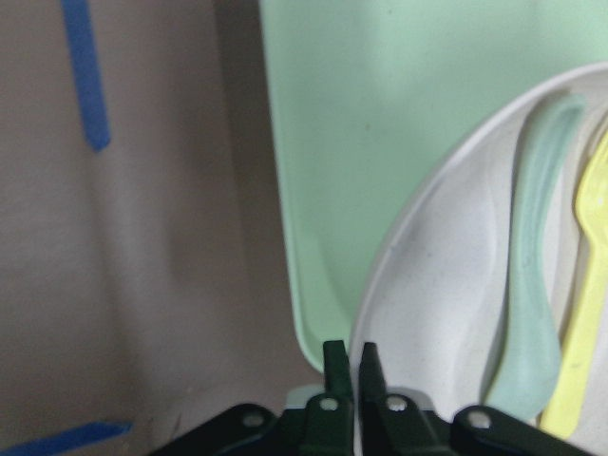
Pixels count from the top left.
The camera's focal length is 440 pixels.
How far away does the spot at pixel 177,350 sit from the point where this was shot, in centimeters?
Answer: 22.1 cm
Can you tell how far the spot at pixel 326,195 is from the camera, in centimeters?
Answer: 23.2 cm
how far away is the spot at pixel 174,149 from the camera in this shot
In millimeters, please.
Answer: 205 mm
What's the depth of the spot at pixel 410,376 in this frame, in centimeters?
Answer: 18.2 cm
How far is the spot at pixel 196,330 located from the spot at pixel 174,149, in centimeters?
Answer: 8.9 cm
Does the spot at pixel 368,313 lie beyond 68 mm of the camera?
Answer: Yes
